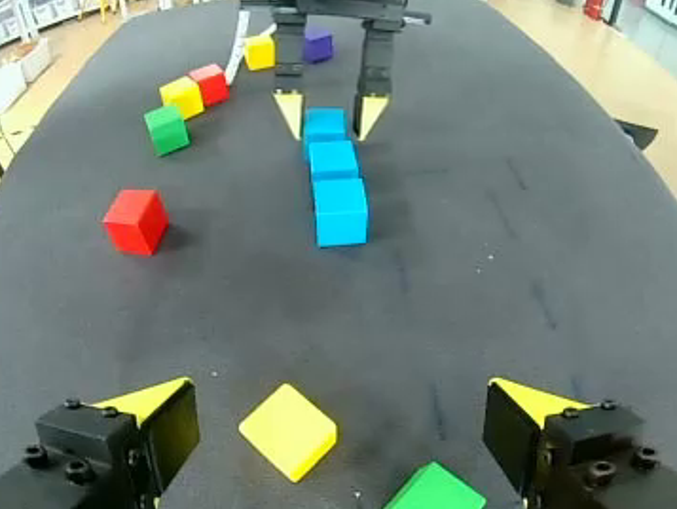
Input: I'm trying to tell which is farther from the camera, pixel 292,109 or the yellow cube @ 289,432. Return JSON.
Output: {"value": "pixel 292,109"}
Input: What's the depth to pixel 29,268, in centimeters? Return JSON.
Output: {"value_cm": 24.0}
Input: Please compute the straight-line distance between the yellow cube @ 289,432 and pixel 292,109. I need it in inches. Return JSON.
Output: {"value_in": 8.4}
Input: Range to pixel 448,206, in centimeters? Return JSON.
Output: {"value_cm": 27.0}
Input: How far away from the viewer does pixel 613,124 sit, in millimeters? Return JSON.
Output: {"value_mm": 349}
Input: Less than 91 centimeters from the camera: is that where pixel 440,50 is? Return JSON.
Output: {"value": true}
